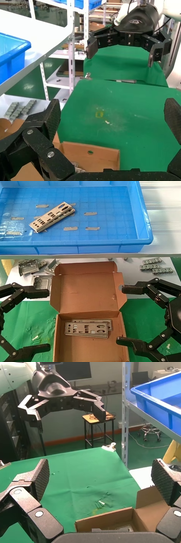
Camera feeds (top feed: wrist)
How much distance separates the camera from the point at x=30, y=54?
A: 41.8 in
B: 19.8 in
C: 28.8 in
Answer: B
Looking from the camera, how much further away is the point at x=143, y=142 than the point at x=148, y=39?
A: 11.3 in
B: 5.2 in
C: 2.4 in
D: 1.1 in
Answer: A
The point at x=178, y=18 — depth?
A: 21.3 in
B: 45.2 in
C: 95.8 in
Answer: A
Which of the point at x=162, y=93 or the point at x=39, y=62 is the shorter distance from the camera?
A: the point at x=162, y=93
B: the point at x=39, y=62
Answer: B
camera to the point at x=176, y=64 distance pls
A: 69.8 in
B: 146.7 in
Answer: A
How far would I have to move to get from the point at x=148, y=39 to the point at x=162, y=93 in a straight line?
A: 53.4 in
B: 11.3 in
C: 5.2 in
D: 24.5 in
Answer: D
